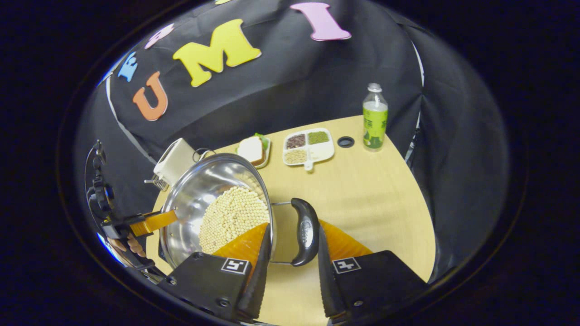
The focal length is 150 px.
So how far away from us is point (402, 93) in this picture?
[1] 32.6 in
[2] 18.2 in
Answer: 2
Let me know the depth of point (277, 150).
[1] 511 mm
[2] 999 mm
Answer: 1
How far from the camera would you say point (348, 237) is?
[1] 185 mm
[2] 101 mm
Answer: 2
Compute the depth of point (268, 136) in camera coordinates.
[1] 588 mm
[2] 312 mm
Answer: 1
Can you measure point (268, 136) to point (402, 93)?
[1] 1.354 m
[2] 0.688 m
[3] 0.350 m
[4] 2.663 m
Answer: 2
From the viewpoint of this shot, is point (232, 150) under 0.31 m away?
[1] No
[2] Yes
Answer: 1
